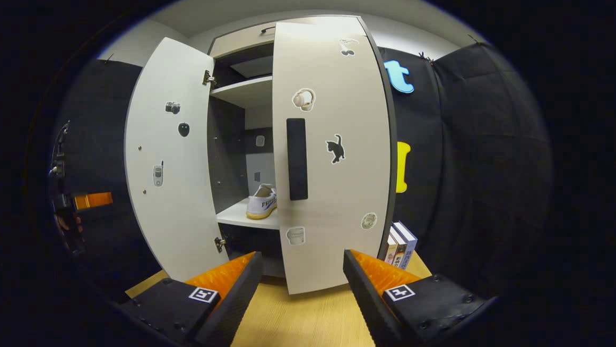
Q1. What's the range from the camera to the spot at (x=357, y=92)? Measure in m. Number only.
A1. 0.330

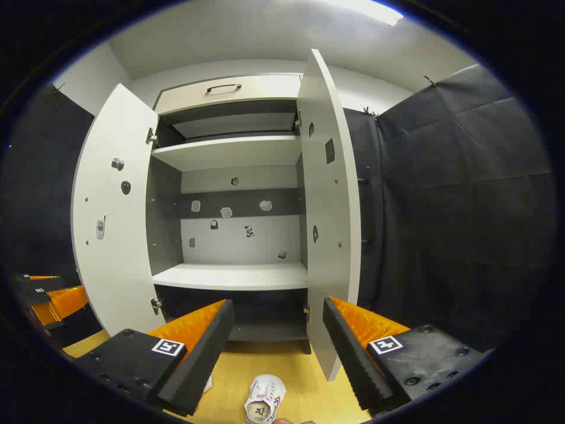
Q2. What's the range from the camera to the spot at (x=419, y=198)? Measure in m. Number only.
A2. 0.793

